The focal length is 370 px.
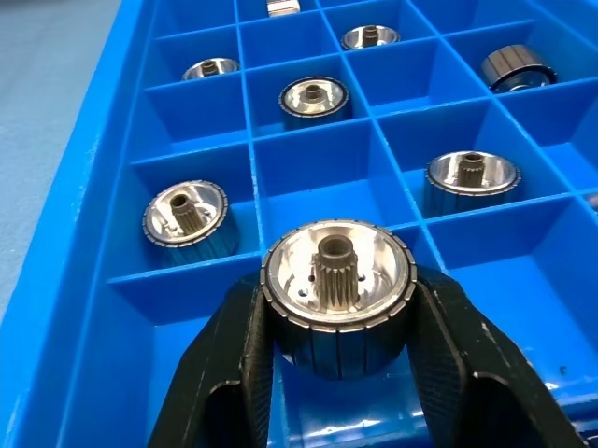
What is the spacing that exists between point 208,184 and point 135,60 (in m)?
0.09

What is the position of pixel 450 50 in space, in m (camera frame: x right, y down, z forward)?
(0.071, -0.086, 0.173)

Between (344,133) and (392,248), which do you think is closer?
(392,248)

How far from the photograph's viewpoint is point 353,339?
0.260 ft

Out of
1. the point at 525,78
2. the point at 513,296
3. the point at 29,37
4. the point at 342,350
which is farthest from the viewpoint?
the point at 29,37

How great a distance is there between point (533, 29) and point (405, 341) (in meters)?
0.19

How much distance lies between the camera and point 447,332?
69mm

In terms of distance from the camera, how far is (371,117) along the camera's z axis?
0.15m

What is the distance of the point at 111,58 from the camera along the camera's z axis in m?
0.17

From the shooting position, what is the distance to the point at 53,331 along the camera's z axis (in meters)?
0.09

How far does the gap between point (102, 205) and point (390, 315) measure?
0.10 metres

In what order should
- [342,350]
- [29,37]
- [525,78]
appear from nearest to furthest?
[342,350] → [525,78] → [29,37]

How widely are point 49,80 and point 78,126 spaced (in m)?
0.21

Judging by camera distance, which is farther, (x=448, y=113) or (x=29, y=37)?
(x=29, y=37)

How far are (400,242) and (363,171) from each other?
7.8 cm

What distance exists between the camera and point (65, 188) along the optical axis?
0.12m

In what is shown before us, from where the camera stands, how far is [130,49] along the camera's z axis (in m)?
0.18

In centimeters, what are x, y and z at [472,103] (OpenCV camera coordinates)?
(7.1, -5.3, 15.0)

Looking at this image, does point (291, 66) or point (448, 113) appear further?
point (291, 66)

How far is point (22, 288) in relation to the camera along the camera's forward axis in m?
0.10

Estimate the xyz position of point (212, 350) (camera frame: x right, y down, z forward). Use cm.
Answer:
(-1.7, 2.3, 6.9)

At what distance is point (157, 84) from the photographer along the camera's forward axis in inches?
7.83

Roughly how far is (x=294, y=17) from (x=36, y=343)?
20.9cm
